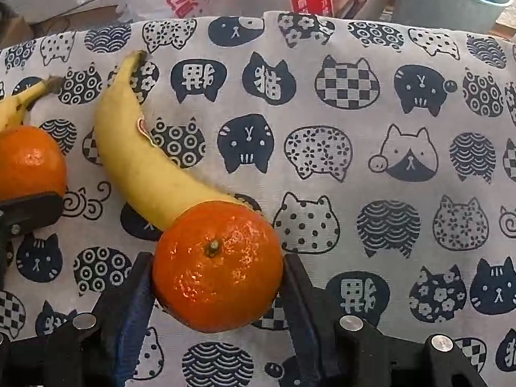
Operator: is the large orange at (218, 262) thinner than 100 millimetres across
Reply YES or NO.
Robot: YES
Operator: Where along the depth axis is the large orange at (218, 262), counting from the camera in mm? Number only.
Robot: 93
